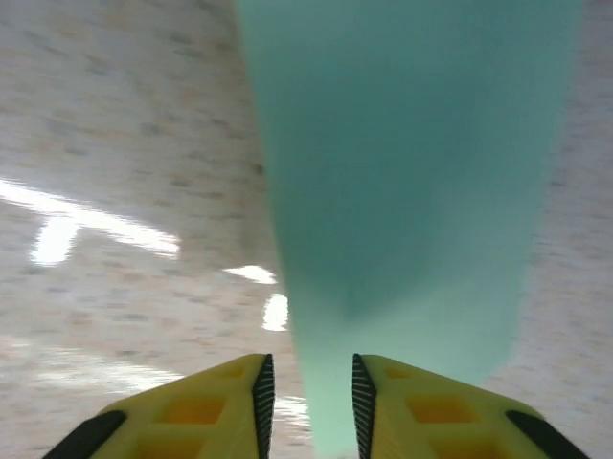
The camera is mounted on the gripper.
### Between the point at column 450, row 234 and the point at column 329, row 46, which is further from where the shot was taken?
point at column 450, row 234

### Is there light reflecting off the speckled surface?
Yes, there is.

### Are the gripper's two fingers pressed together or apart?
Apart, with a gap.

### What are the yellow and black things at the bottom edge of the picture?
They are the two fingers of the gripper.

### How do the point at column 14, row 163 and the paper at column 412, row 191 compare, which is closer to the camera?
point at column 14, row 163

